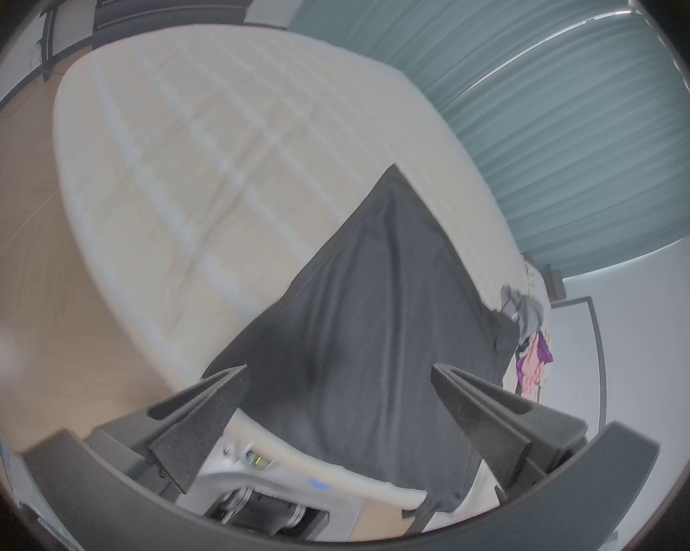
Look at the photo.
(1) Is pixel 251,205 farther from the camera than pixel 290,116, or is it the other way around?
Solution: Pixel 290,116.
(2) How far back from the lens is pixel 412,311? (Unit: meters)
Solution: 0.275 m.
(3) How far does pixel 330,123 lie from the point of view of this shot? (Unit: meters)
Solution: 0.288 m.
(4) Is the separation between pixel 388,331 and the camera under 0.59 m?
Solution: Yes.
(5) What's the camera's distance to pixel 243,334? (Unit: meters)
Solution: 0.152 m.
